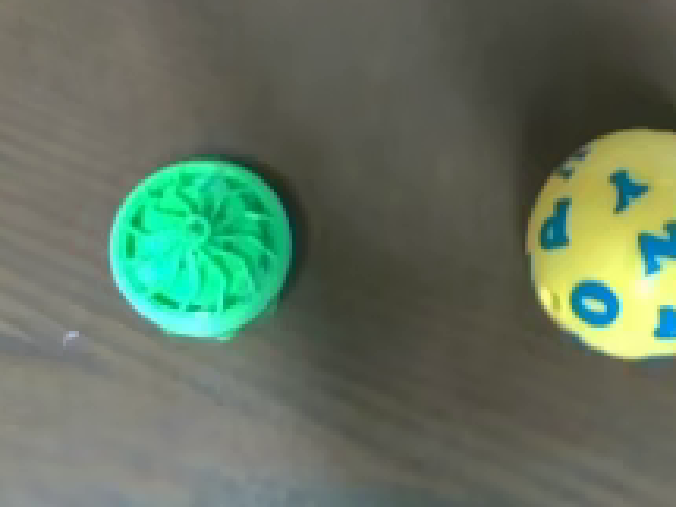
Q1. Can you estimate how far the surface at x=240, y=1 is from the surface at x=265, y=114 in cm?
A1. Straight-line distance, the surface at x=265, y=114 to the surface at x=240, y=1: 4.1 centimeters.

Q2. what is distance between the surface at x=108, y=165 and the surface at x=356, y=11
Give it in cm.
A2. Going straight from the surface at x=108, y=165 to the surface at x=356, y=11 covers 9.6 centimeters.

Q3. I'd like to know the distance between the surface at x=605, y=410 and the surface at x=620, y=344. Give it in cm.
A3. Between the surface at x=605, y=410 and the surface at x=620, y=344, the distance is 4.2 centimeters.

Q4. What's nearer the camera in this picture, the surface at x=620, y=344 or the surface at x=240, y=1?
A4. Comparing the surface at x=620, y=344 and the surface at x=240, y=1, the smaller distance from the camera belongs to the surface at x=620, y=344.

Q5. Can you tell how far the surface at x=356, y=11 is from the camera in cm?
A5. In camera coordinates, the surface at x=356, y=11 has a depth of 34.5 centimeters.

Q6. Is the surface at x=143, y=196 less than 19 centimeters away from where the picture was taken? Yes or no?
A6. no

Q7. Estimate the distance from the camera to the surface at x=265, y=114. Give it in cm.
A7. The surface at x=265, y=114 lies at roughly 33.6 centimeters from the camera.

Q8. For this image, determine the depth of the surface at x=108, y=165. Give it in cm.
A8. The distance between the lens and the surface at x=108, y=165 is 33.1 centimeters.

